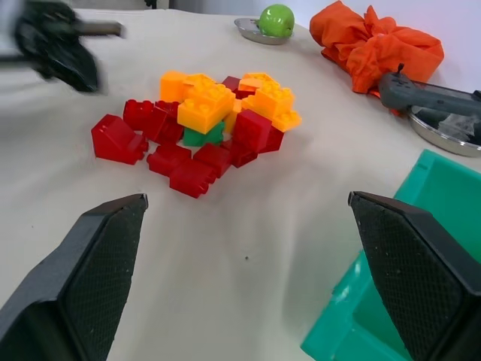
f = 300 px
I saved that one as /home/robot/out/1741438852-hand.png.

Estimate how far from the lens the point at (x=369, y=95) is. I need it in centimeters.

50.3 centimetres

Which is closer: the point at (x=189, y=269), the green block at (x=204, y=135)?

the point at (x=189, y=269)

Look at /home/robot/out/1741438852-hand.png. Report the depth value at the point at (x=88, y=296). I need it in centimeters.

6.2 centimetres

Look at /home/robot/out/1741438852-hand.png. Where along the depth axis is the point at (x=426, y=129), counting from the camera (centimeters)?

40.6 centimetres

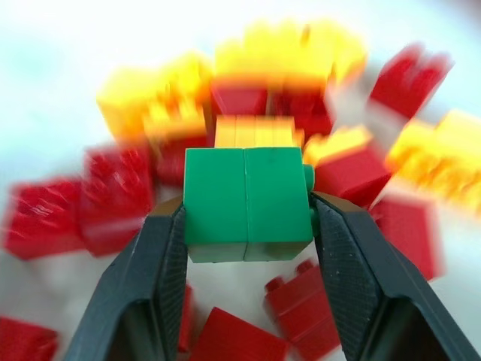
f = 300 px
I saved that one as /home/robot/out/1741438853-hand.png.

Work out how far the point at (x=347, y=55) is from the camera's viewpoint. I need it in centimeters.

19.2 centimetres

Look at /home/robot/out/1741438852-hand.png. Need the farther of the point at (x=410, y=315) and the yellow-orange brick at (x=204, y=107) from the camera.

the yellow-orange brick at (x=204, y=107)

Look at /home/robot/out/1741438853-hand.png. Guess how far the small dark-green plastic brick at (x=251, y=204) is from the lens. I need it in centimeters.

8.9 centimetres

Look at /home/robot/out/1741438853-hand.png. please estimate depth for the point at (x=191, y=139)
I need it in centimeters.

15.2 centimetres

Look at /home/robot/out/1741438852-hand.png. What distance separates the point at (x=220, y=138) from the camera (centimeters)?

29.8 centimetres

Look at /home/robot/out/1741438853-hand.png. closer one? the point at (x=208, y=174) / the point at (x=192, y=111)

the point at (x=208, y=174)

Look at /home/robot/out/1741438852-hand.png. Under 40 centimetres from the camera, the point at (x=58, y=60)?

yes

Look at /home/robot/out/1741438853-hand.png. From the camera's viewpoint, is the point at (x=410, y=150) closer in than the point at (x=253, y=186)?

no

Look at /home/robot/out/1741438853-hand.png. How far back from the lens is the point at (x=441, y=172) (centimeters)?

14.7 centimetres

